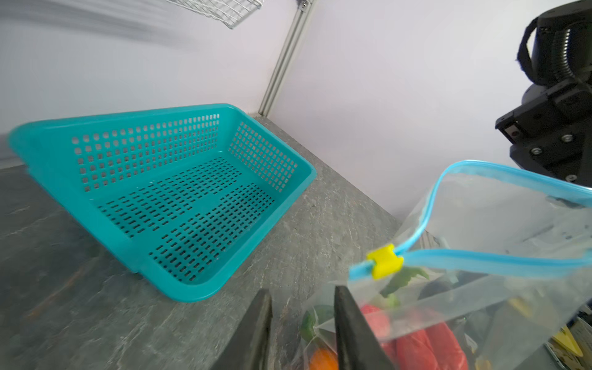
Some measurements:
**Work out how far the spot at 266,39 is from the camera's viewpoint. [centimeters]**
approximately 63.2 cm

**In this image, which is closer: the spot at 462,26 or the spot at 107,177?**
the spot at 107,177

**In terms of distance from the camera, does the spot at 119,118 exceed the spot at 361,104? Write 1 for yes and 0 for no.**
0

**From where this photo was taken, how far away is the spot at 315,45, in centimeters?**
approximately 70.7 cm

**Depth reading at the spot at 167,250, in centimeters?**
approximately 29.8 cm

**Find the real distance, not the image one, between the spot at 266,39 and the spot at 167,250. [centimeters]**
approximately 60.6 cm

